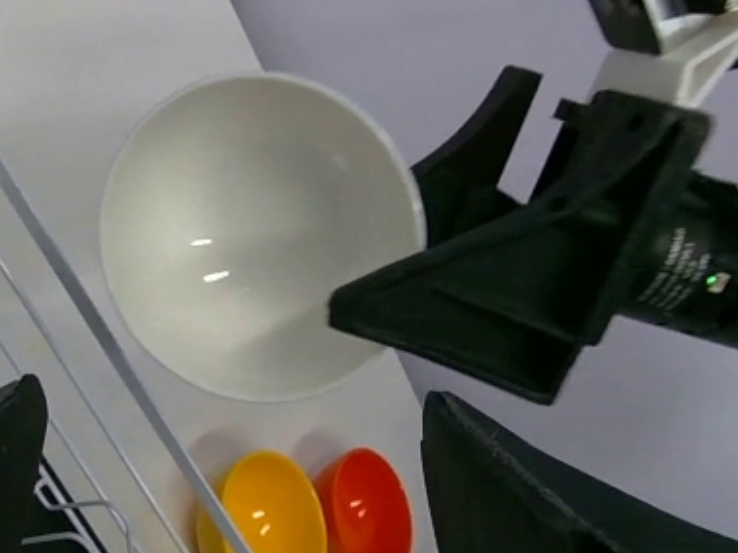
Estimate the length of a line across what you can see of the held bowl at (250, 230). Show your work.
Actual size ~ 11.8 cm
Edges: (196, 384), (316, 84)
Size in pixels = sqrt((316 - 196)**2 + (384 - 84)**2) = 323 px
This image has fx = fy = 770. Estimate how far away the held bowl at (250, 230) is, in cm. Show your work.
Distance = focal length * actual size / size in pixels = 770 * 11.8 / 323 = 28.1 cm
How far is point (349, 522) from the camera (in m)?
0.668
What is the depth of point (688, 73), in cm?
26.0
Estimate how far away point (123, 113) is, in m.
0.663
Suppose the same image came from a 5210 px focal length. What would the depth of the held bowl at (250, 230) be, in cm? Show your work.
Distance = focal length * actual size / size in pixels = 5210 * 11.8 / 323 = 190.3 cm
